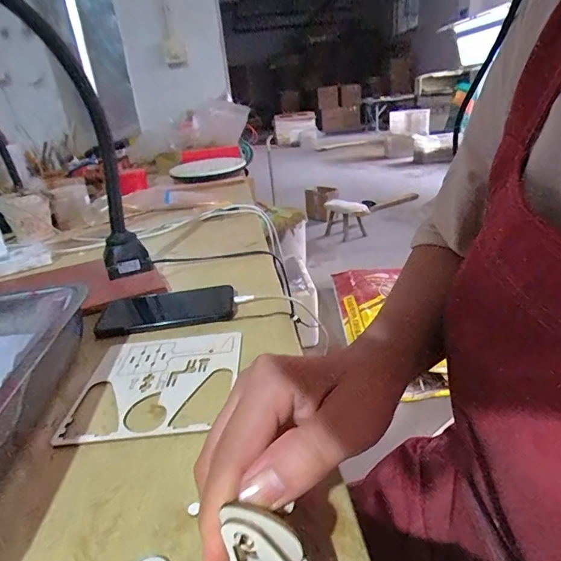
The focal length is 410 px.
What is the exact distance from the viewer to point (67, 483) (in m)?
0.29

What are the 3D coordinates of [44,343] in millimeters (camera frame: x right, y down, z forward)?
(-200, 53, 344)

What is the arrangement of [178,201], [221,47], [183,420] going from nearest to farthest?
[183,420] < [178,201] < [221,47]

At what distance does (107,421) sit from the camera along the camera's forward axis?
0.34 m

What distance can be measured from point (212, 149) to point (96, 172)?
0.41 m

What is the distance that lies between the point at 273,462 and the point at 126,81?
2209 millimetres

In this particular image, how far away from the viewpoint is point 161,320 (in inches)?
19.51

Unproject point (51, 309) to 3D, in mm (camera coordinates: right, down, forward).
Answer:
(-232, 29, 410)

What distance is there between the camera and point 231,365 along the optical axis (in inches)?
15.38

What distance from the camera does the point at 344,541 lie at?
8.90 inches

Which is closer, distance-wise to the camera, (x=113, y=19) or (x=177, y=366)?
(x=177, y=366)

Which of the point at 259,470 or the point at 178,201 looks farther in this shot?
the point at 178,201

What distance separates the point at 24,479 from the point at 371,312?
155.6 centimetres

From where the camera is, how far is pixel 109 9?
174.8 cm

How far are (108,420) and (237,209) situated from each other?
0.65m

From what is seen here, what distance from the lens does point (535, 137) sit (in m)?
0.22

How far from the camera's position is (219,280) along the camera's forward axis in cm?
63.9

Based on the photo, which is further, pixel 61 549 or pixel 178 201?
pixel 178 201

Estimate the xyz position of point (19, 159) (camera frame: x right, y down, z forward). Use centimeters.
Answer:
(-110.5, -51.2, 171.6)

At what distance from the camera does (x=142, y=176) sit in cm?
130.8

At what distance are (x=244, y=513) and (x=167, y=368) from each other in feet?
0.82

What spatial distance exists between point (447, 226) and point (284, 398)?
220 millimetres

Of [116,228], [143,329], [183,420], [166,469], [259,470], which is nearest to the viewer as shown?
[259,470]
